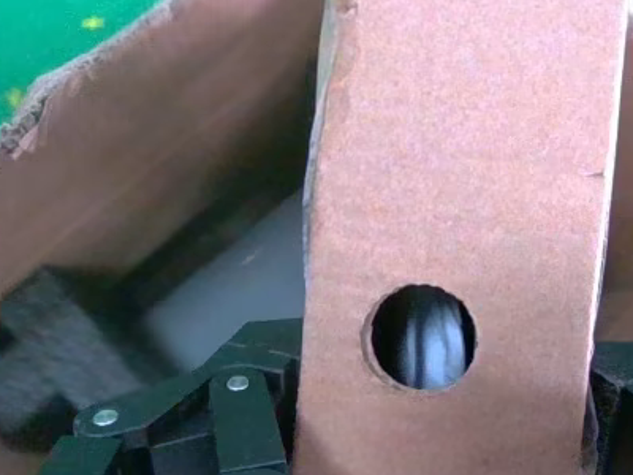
(1) Work out whether the point at (92, 220) or the point at (271, 136) is the more distant one.
Options: the point at (271, 136) | the point at (92, 220)
Solution: the point at (271, 136)
(2) Estimate depth: the point at (45, 312).
Options: 0.428 metres | 0.677 metres
Solution: 0.428 metres
(3) Guess how far the point at (244, 163) is from the lens.
Options: 0.753 metres | 0.333 metres | 0.501 metres | 0.222 metres
Solution: 0.501 metres
(4) Between the point at (5, 43) and the point at (562, 456), which is at greater depth?
Options: the point at (5, 43) | the point at (562, 456)
Solution: the point at (5, 43)
(5) At what distance from the camera does the point at (5, 81) appear?
Options: 1.005 metres | 0.268 metres | 1.947 metres | 0.519 metres
Solution: 0.519 metres
